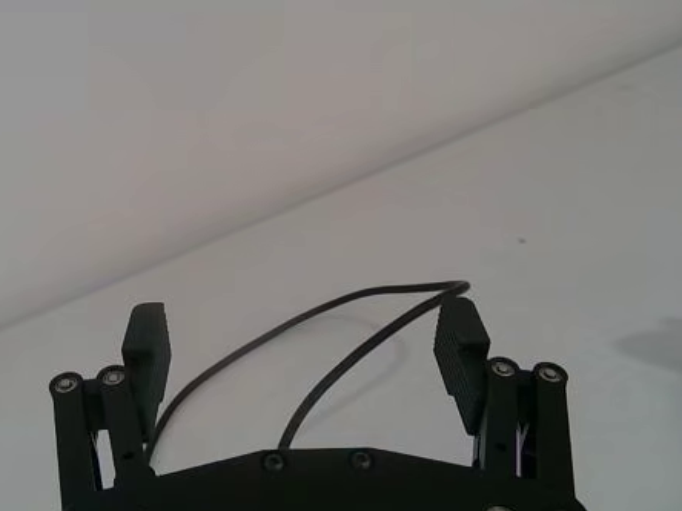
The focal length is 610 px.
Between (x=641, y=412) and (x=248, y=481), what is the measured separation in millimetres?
291

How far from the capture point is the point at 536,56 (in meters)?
0.604

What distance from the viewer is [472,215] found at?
496 mm

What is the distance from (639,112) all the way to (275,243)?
0.351 meters

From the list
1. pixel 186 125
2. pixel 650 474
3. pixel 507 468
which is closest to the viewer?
pixel 507 468

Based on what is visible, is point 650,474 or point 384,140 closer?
point 650,474

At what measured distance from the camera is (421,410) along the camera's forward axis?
34.7 cm

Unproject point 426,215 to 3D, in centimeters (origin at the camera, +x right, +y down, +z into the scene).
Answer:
(6.9, -3.2, 50.8)

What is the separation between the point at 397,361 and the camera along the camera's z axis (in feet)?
1.246

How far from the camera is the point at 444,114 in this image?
1.931 feet

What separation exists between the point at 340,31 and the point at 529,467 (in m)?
0.432

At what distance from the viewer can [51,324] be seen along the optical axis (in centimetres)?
47.2

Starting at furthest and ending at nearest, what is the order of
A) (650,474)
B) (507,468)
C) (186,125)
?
(186,125) > (650,474) > (507,468)

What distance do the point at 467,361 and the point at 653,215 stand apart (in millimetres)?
363

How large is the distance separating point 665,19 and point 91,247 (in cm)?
60.6

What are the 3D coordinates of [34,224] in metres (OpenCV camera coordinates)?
(-0.238, -0.024, 0.449)

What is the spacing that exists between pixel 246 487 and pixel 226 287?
378 mm

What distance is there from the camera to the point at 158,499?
0.101 meters

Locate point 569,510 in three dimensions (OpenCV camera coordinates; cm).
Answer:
(3.9, 4.4, 10.6)

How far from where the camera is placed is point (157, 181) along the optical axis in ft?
1.581

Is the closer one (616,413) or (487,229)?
(616,413)

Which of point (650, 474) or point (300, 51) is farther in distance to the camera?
point (300, 51)

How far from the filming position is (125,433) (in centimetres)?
13.0
